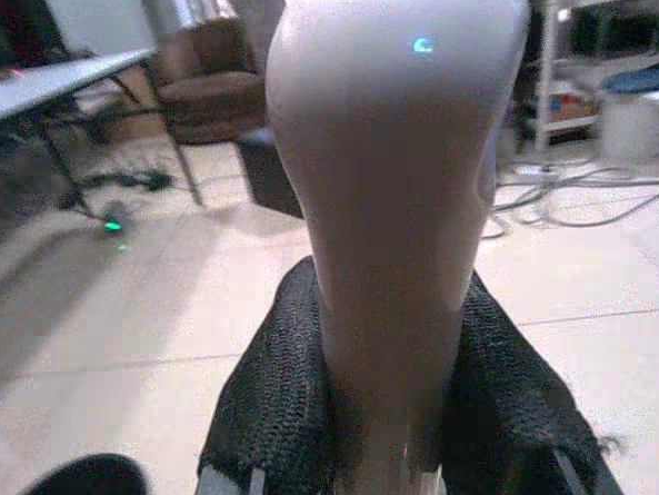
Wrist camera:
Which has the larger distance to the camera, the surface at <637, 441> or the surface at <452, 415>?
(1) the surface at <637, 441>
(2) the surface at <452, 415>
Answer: 1
